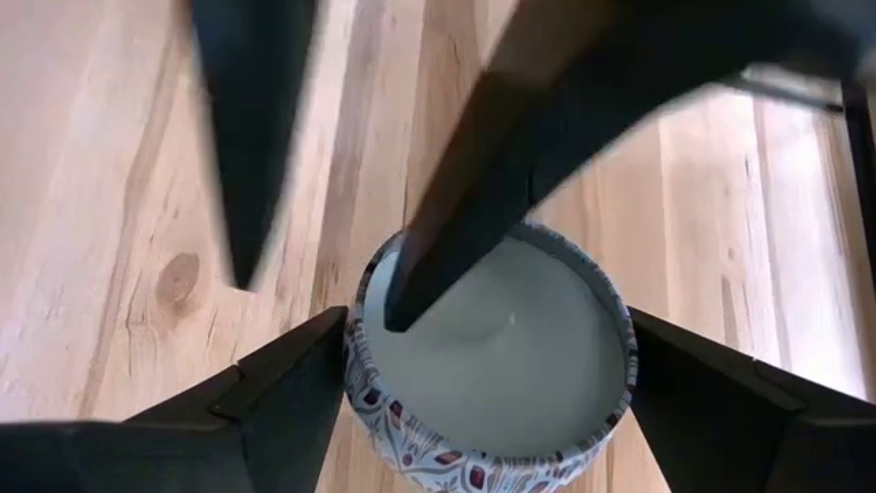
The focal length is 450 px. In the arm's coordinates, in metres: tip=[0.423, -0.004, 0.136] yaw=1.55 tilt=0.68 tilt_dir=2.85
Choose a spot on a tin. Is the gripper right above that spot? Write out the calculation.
Tin: pixel (507, 341)
Spot straight below the gripper: (490, 323)
Error right in the picture ≈ -0.001 m
Error up in the picture ≈ -0.006 m
Picture right, in the arm's axes = (cos(yaw), sin(yaw)) = (cos(1.55), sin(1.55)) = (0.021, 1.000)
Picture up, in the arm's axes = (-sin(yaw), cos(yaw)) = (-1.000, 0.021)
Move = error right × picture right + error up × picture up = -0.001 × (0.021, 1.000) + (-0.006) × (-1.000, 0.021) = (0.006, -0.001) m
Target = tip + move = (0.423, -0.004) + (0.006, -0.001) = (0.429, -0.005) m
Distance to move = √(0.006² + (-0.001)²) = 0.006 m
Lined up (within 0.02 m)? 0.006 < 0.02, so yes
